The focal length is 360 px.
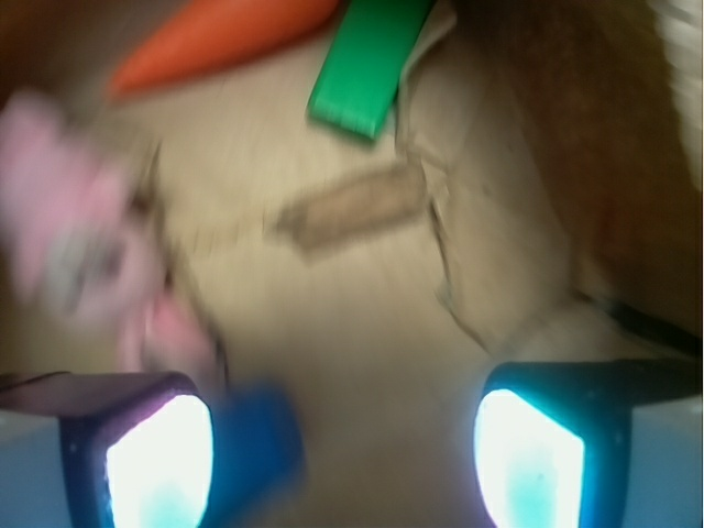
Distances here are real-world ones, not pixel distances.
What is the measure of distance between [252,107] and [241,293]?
8.2 cm

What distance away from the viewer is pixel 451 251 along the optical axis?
6.51 inches

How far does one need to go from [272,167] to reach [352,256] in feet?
0.173

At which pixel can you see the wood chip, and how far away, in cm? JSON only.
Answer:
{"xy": [352, 211], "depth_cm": 16.0}

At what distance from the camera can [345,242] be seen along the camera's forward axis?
0.161 m

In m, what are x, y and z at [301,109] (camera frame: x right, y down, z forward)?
(-0.014, -0.071, 0.160)

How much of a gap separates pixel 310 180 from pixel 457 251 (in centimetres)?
7.4

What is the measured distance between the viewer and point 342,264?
16.1cm

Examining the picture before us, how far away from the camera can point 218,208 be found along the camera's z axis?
156mm

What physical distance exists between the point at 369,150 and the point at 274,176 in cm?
4.4

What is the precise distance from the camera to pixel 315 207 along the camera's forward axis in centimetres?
15.9

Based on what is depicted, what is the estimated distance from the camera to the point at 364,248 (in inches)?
6.35

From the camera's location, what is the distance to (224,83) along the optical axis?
0.513 ft

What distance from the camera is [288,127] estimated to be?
6.29 inches

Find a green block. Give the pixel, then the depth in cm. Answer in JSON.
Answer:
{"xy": [370, 59], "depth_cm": 15.2}

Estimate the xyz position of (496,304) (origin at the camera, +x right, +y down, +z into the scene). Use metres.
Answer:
(0.075, 0.016, 0.165)
